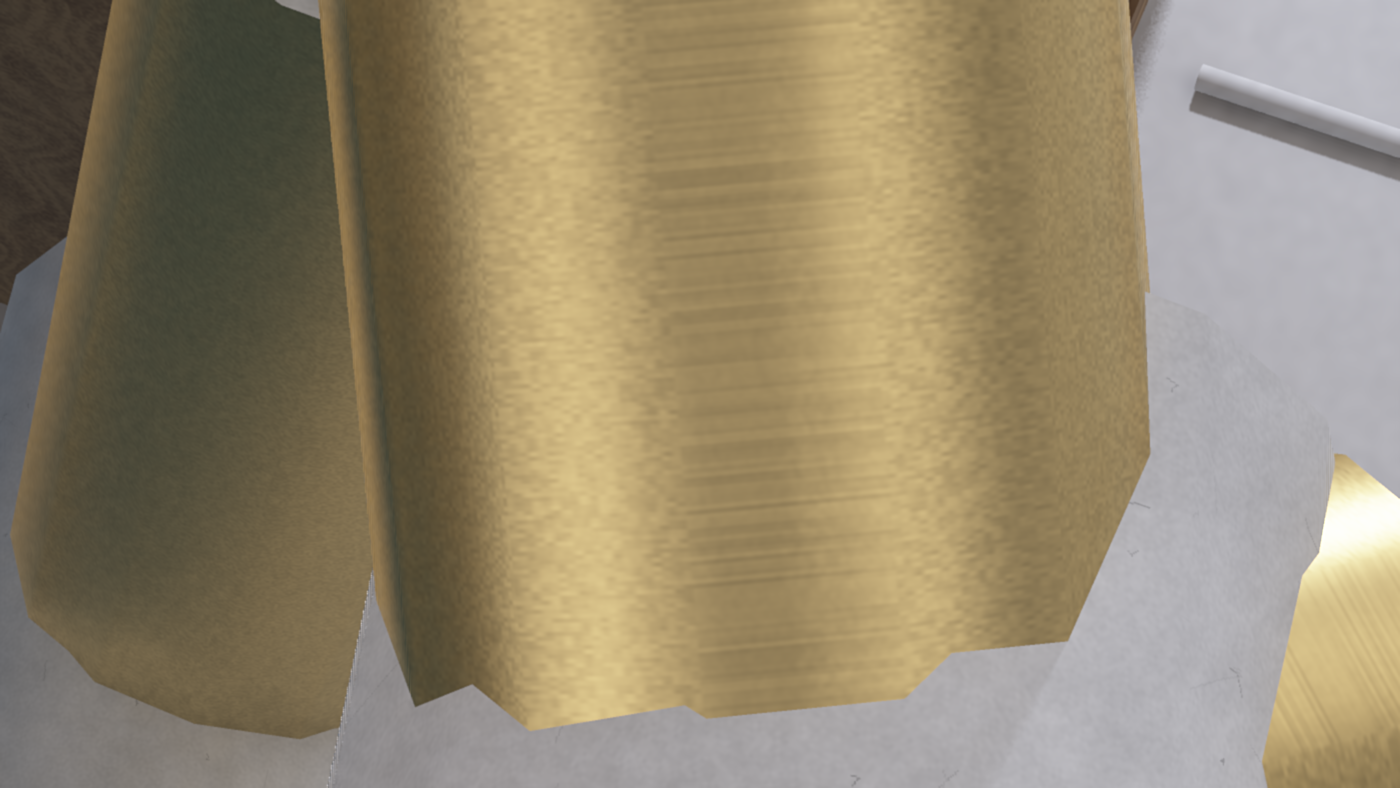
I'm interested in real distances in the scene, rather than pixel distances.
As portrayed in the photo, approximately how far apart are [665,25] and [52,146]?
45.9 cm

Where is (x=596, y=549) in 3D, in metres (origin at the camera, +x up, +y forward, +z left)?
(-0.015, 0.324, 0.010)

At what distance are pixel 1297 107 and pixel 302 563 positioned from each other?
0.399 meters

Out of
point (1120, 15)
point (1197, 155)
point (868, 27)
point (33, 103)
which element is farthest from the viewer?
point (1197, 155)

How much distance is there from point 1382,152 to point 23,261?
1.098 ft

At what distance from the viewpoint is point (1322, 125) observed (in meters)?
0.849

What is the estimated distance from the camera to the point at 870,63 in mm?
317

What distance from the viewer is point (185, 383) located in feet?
1.596

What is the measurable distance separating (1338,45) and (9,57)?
0.341 m

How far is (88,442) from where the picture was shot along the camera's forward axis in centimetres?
52.9

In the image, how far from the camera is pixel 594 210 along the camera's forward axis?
12.58 inches

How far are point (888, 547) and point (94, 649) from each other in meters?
0.287

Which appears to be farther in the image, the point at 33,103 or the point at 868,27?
the point at 33,103

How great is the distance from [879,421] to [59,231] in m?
0.498

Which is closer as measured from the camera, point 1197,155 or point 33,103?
point 33,103

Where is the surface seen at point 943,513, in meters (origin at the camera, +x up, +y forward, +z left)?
(-0.011, 0.323, -0.023)

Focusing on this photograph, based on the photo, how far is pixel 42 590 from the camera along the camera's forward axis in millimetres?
585

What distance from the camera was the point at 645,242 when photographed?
0.318 metres

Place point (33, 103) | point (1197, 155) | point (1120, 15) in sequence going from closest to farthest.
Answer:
point (1120, 15) → point (33, 103) → point (1197, 155)

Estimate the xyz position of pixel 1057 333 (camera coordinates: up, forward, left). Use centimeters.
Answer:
(0.6, 32.9, -3.5)

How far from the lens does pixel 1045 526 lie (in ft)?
1.077

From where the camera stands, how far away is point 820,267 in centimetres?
31.8
